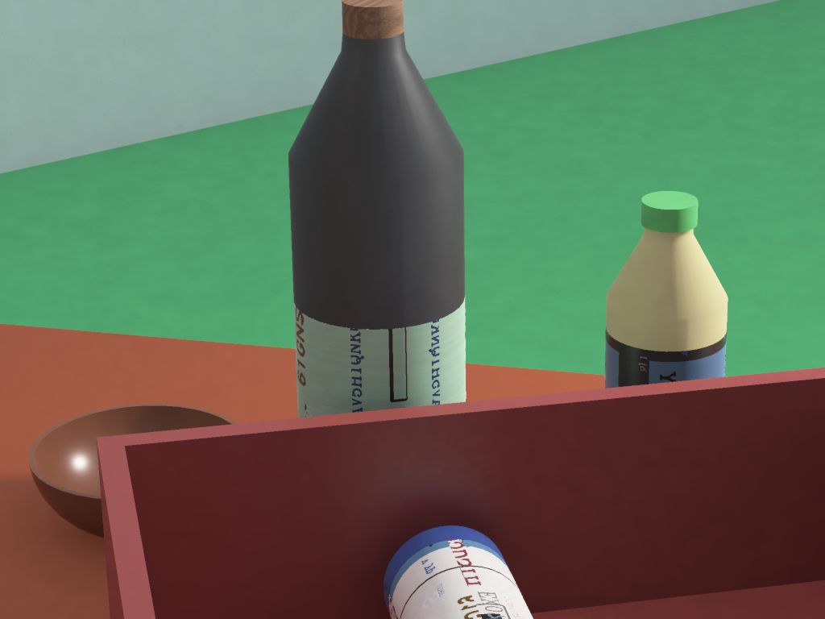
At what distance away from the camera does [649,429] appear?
1138 mm

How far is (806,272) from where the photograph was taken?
3.37 m

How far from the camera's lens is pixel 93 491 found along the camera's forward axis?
1.29 meters

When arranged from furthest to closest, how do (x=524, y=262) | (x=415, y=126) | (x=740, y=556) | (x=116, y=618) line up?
(x=524, y=262) → (x=740, y=556) → (x=415, y=126) → (x=116, y=618)

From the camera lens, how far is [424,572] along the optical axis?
108.7 centimetres

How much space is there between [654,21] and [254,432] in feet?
11.94

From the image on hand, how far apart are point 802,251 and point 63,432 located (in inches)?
90.73

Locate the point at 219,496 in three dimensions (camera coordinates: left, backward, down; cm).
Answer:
(9.4, -110.6, 9.1)

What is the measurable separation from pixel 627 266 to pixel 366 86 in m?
0.20

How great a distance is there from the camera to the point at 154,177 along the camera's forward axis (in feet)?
12.52

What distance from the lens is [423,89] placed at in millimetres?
1114

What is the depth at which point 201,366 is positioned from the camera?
1472 mm

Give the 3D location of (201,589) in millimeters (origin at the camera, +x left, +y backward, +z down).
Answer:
(105, -1123, 139)

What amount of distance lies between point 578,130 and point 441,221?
2.93m

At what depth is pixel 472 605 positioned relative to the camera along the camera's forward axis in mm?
1048

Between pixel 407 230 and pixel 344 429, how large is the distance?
0.10 meters

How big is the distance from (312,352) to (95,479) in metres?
0.21

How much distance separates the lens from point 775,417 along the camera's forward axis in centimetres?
115.0

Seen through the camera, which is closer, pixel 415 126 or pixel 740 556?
pixel 415 126

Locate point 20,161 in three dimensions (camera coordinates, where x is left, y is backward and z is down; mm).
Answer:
(668, -3864, -252)

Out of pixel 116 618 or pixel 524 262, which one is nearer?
pixel 116 618

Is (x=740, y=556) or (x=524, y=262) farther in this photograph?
(x=524, y=262)

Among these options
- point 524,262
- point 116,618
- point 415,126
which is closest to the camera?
point 116,618
